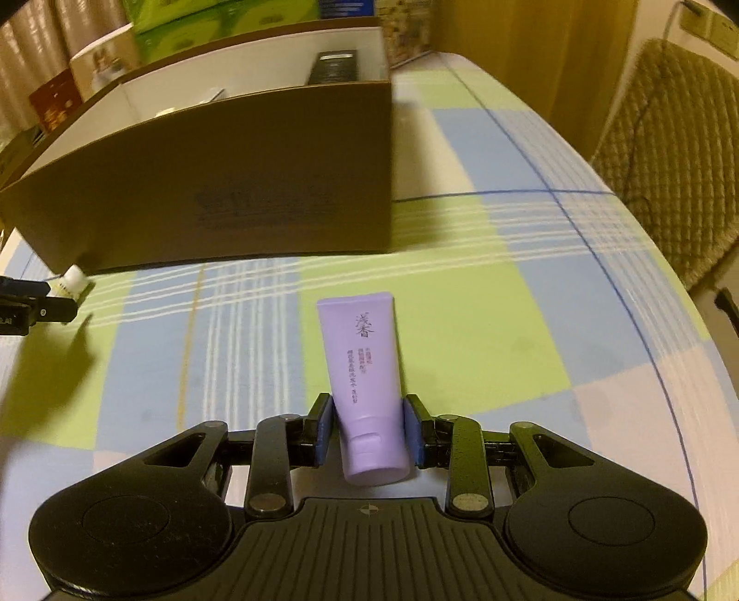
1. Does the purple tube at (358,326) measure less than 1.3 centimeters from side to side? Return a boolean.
false
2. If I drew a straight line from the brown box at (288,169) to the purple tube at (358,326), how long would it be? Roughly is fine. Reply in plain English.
The distance is about 9 centimeters.
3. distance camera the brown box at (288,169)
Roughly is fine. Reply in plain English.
17 centimeters.
